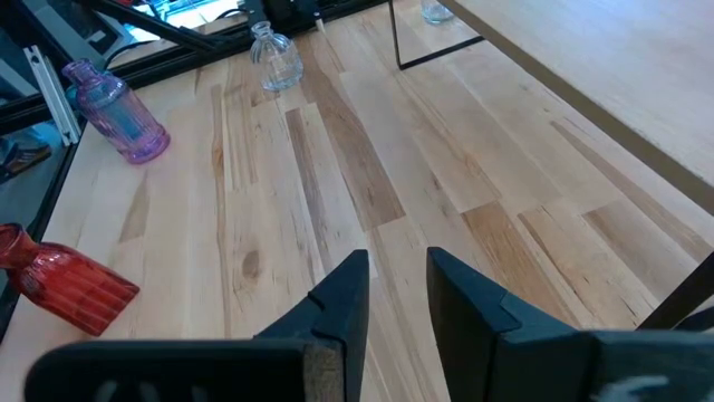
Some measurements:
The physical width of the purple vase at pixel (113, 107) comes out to 60 mm.
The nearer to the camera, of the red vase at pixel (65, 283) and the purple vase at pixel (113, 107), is the red vase.
